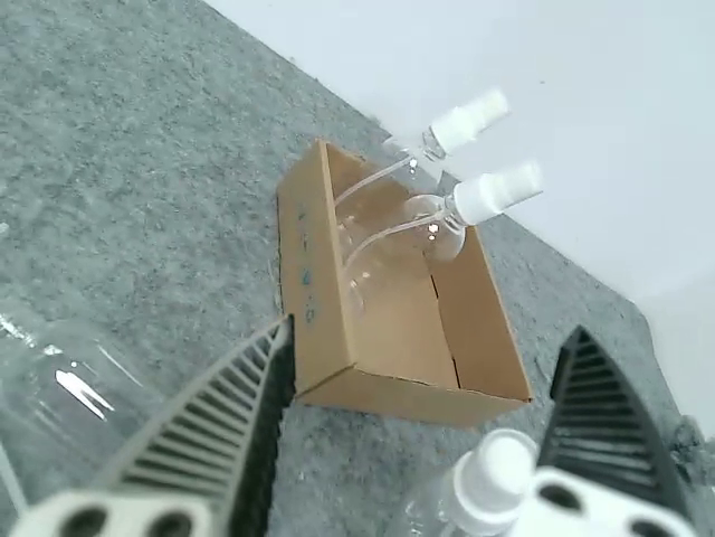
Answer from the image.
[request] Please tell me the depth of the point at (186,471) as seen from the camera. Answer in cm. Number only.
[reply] 8.3
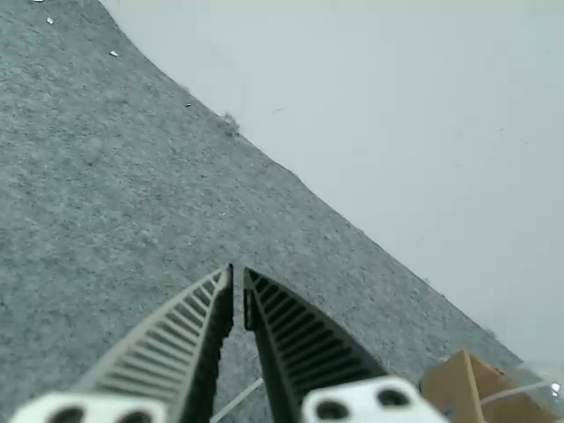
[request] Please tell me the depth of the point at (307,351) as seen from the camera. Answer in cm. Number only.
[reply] 9.2
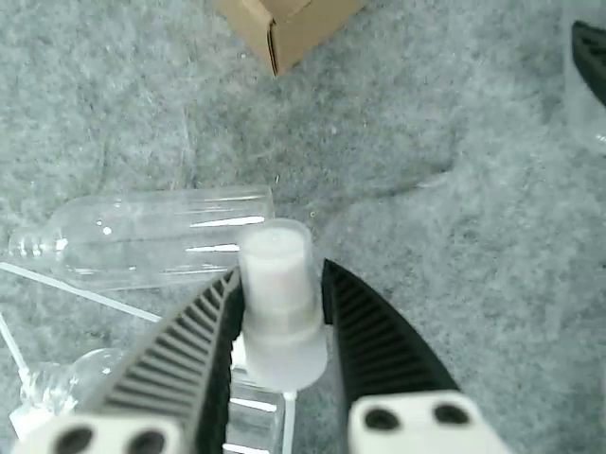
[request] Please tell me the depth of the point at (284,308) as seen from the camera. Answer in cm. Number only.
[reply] 12.2
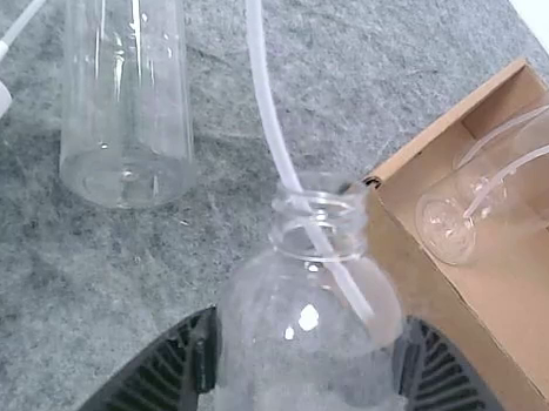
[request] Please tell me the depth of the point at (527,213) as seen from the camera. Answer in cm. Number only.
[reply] 22.6
